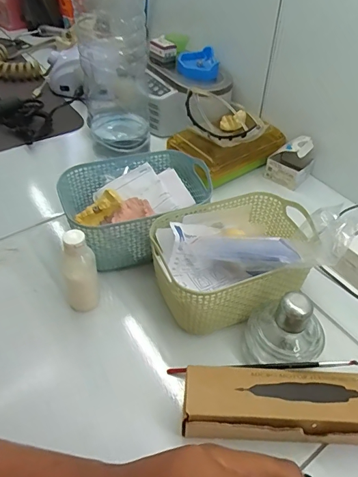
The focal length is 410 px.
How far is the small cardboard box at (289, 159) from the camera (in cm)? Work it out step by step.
Opposite edges: (294, 138), (293, 190)
True size ≈ 7.9 cm
Size in pixels = √((294 − 293)² + (190 − 138)²) = 52 px
Distance from the camera = focal length × true size / size in pixels = 410 × 7.9 / 52 = 62.3 cm
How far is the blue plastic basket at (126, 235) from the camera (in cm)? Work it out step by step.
Opposite edges: (66, 220), (212, 187)
True size ≈ 18.6 cm
Size in pixels = √((212 − 66)² + (220 − 187)²) = 150 px
Distance from the camera = focal length × true size / size in pixels = 410 × 18.6 / 150 = 50.8 cm
